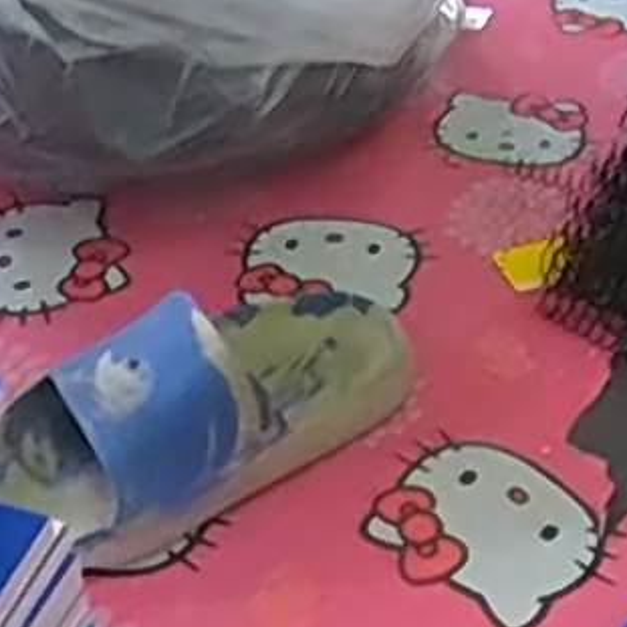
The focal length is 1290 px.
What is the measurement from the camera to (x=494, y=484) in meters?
0.500

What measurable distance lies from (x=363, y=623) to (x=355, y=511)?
0.158ft

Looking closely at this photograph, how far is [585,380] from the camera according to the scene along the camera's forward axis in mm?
542

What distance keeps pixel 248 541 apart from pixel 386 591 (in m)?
0.054

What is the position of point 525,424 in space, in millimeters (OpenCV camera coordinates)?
(86, 45, 522)

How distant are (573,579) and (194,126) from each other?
0.254 m

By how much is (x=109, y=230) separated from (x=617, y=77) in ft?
1.036

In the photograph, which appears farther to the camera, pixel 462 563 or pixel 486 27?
pixel 486 27

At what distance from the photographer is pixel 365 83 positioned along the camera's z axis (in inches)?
25.01

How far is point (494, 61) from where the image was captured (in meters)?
0.748

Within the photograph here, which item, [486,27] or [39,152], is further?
[486,27]

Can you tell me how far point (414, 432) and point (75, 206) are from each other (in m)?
0.214

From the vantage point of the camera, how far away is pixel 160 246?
608 millimetres

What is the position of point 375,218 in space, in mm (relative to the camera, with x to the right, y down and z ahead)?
(31, -47, 629)

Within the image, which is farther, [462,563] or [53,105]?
[53,105]

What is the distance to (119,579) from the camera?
0.464 m

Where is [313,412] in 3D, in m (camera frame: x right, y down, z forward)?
(0.000, 0.039, 0.516)

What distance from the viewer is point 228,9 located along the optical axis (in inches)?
21.74

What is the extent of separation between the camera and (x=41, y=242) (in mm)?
609

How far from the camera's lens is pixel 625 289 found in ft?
1.863

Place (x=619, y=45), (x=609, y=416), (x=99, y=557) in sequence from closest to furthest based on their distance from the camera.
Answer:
1. (x=99, y=557)
2. (x=609, y=416)
3. (x=619, y=45)

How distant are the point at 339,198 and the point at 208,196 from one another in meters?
0.065

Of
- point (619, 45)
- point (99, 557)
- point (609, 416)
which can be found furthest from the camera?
point (619, 45)
